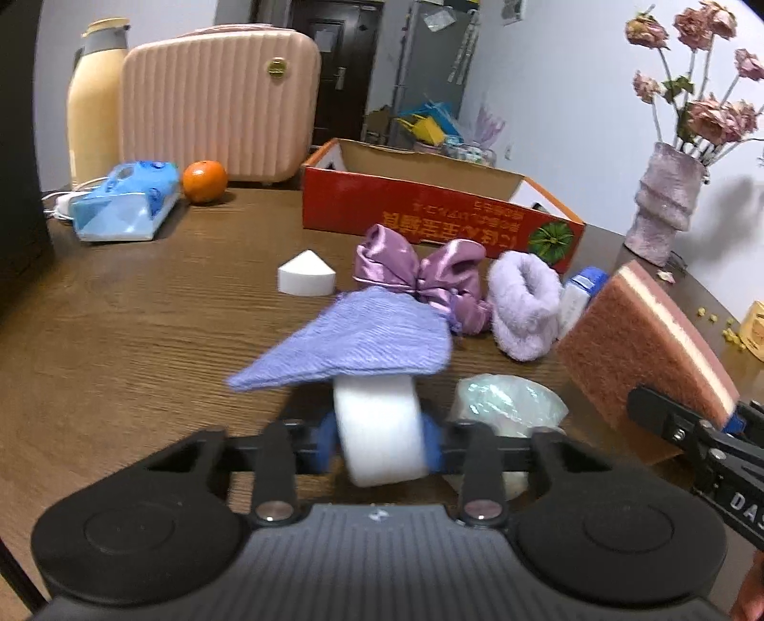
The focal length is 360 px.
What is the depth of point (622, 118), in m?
0.85
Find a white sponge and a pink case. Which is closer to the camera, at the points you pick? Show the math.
White sponge: at (306, 274), depth ≈ 27.2 cm
Pink case: at (232, 95), depth ≈ 38.8 cm
Compare the depths: 27.2 < 38.8
Closer to the camera: white sponge
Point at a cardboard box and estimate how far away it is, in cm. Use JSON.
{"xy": [439, 199], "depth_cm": 35.7}
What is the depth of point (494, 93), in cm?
192.6
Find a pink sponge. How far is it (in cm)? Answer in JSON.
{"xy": [632, 337], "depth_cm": 14.2}
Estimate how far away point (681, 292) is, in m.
0.48
